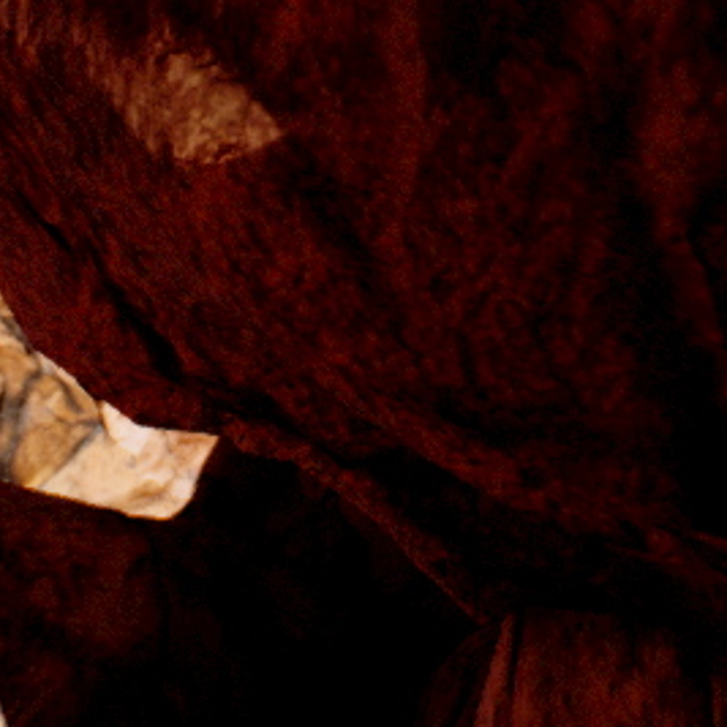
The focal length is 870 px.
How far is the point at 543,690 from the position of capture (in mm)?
8292

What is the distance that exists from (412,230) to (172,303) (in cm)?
256

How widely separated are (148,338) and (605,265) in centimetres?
361

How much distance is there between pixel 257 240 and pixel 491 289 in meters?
1.01

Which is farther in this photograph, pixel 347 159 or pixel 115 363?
pixel 115 363

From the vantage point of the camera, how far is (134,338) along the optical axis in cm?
593

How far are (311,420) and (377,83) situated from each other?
371cm

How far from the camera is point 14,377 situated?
26.8m

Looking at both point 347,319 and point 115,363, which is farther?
point 115,363

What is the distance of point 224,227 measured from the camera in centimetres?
366

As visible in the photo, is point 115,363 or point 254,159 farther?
point 115,363

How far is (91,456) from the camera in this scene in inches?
1087

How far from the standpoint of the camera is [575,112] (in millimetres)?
2716

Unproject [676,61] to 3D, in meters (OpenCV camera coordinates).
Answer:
(0.91, -0.88, 2.38)

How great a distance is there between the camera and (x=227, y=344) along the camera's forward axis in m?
5.67

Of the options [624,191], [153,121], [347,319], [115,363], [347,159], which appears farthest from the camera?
[115,363]

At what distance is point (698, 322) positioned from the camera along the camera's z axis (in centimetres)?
308

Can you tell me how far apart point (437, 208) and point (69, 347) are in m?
4.51

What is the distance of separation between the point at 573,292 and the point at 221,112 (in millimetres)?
1528

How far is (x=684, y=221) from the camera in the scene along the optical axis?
8.98 ft

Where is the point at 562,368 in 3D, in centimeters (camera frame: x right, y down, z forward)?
(80, 0, 355)

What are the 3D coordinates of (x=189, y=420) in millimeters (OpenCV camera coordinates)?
(-1360, 380, 7067)

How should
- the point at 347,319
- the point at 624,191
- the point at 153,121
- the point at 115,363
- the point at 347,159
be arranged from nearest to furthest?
the point at 624,191 < the point at 347,159 < the point at 153,121 < the point at 347,319 < the point at 115,363
